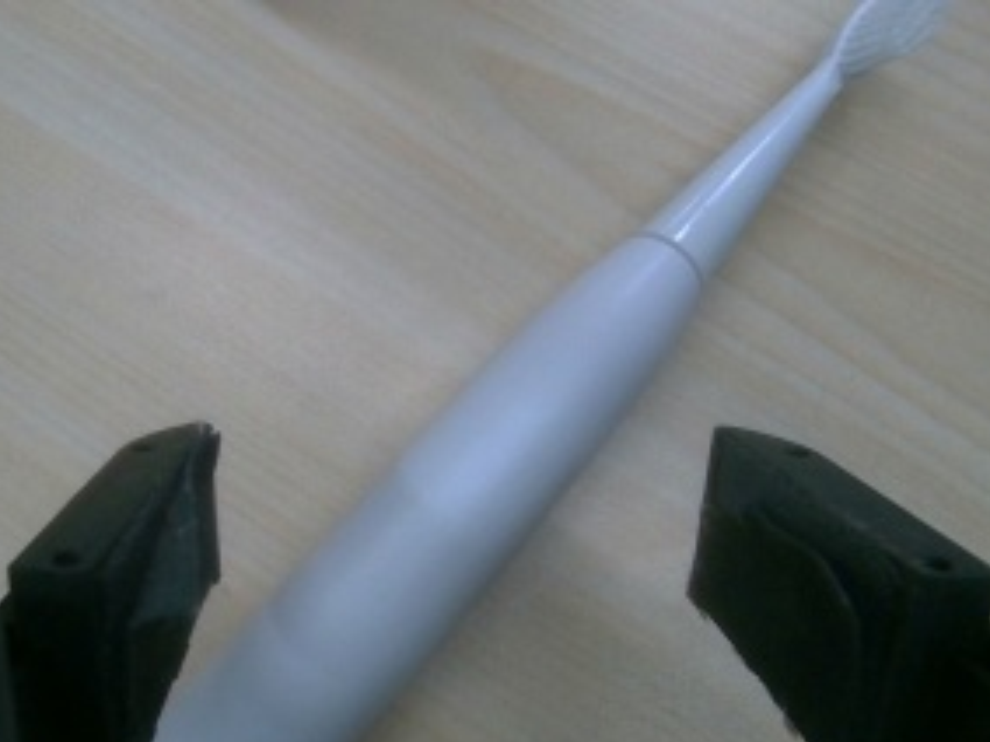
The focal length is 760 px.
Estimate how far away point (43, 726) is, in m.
0.067
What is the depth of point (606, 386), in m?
0.136
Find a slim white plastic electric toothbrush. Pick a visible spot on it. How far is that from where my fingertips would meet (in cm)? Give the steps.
Where the fingertips would meet: pixel (447, 464), depth ~ 11.2 cm
Slim white plastic electric toothbrush: pixel (522, 460), depth ~ 12.6 cm
Forward = object depth - fingertip depth = 12.6 - 11.2 = 1.4 cm
Right of the fingertips ~ 1.4 cm
Down from the fingertips ~ 0.0 cm
Straight-line distance = sqrt(forward**2 + right**2 + down**2) = sqrt(1.4**2 + 1.4**2 + 0.0**2) = 2.0 cm
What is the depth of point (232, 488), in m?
0.141
